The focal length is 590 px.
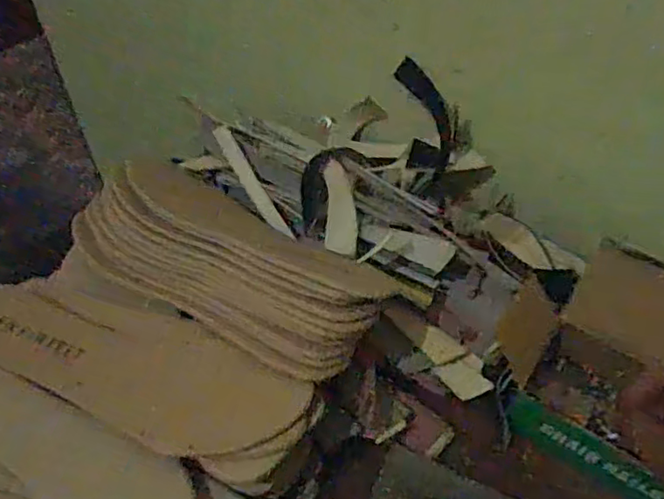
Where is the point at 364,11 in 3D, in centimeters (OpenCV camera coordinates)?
(2.9, -21.6, 52.7)

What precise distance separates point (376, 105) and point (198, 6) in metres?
0.19

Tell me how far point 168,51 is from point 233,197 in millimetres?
124

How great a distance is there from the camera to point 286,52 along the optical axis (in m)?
0.51

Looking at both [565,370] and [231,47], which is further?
[231,47]

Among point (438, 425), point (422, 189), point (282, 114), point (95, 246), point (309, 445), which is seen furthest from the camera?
point (282, 114)

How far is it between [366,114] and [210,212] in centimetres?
19.3

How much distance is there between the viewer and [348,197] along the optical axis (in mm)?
450

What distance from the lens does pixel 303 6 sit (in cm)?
50.7

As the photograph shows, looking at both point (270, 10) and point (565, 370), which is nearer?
point (565, 370)

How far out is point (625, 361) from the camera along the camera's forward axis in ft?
1.35

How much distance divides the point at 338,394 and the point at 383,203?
0.15 metres

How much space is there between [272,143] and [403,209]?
130 mm

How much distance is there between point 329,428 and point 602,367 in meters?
0.19

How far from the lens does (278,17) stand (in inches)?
19.65

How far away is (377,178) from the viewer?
18.45 inches

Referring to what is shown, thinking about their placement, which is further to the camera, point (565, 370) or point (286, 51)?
point (286, 51)

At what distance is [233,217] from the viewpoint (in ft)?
1.48

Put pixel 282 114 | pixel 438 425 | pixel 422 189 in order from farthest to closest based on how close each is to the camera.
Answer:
pixel 282 114, pixel 422 189, pixel 438 425

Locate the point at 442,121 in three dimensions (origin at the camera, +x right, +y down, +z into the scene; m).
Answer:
(0.087, -0.101, 0.465)

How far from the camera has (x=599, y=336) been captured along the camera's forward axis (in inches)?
16.65

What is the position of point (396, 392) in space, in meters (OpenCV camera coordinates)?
(0.043, 0.097, 0.407)

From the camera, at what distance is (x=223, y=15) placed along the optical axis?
46.9cm
